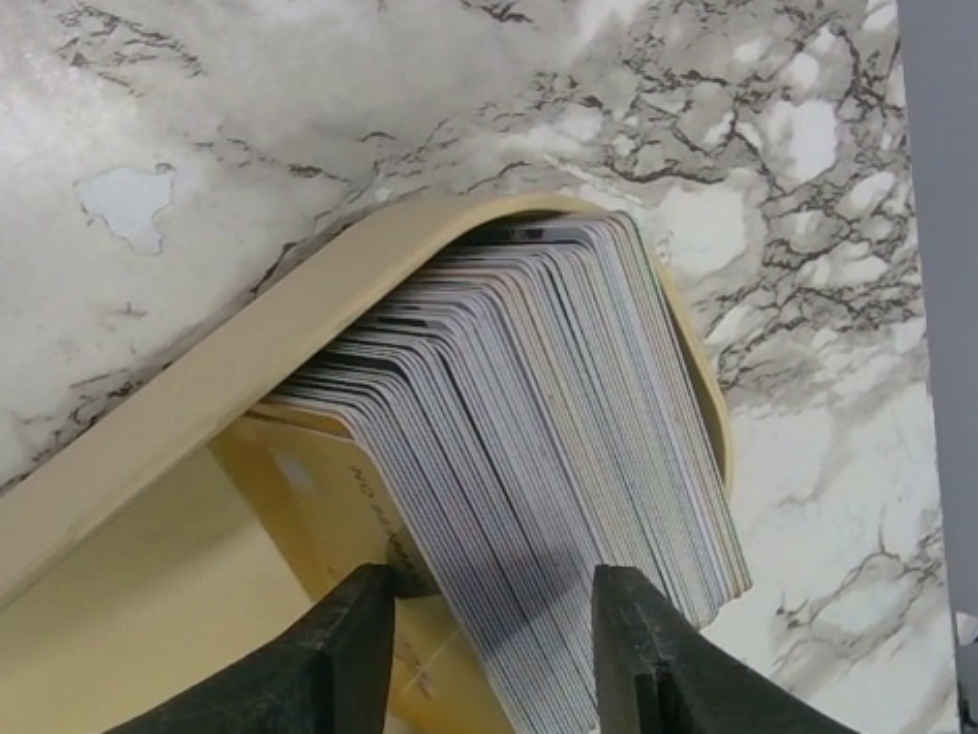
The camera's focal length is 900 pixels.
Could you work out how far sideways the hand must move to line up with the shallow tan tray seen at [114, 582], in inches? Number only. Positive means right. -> -2.9
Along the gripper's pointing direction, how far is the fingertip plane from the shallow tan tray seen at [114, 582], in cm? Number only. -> 1.1
